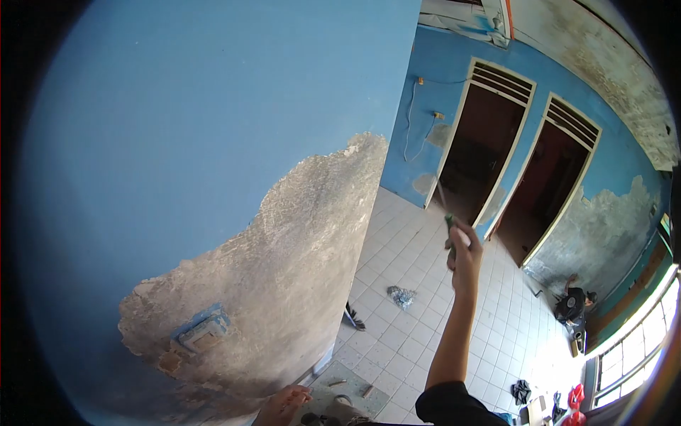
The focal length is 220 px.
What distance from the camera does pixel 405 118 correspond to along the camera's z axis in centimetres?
289.6

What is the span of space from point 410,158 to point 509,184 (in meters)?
1.464

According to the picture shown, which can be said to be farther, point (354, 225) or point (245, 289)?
point (354, 225)

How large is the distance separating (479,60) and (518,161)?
4.598ft

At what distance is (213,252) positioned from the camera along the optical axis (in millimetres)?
243

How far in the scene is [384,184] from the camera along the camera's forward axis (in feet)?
11.460

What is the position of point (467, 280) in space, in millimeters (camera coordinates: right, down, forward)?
(194, 108, 320)

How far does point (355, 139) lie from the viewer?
1.239ft

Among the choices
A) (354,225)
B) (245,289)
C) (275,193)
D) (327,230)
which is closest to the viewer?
(275,193)

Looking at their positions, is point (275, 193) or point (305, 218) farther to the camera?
point (305, 218)

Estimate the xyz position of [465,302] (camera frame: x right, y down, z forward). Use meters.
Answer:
(0.194, 0.147, 0.317)

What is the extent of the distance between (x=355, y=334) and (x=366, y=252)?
1010 millimetres

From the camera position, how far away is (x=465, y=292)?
1.053 ft

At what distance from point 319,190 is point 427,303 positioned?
6.710ft

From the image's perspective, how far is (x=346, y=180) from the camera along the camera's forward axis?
1.389ft

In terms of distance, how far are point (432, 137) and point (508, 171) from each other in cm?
115.6

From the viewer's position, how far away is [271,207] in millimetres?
297

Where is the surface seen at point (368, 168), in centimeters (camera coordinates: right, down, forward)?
(3.5, -10.3, 46.5)

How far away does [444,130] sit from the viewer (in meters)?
2.716

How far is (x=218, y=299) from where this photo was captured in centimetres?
28.4

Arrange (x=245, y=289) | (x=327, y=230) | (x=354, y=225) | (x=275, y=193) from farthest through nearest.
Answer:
(x=354, y=225) > (x=327, y=230) > (x=245, y=289) > (x=275, y=193)

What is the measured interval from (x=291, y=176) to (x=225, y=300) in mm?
230

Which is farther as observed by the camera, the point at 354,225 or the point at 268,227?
the point at 354,225
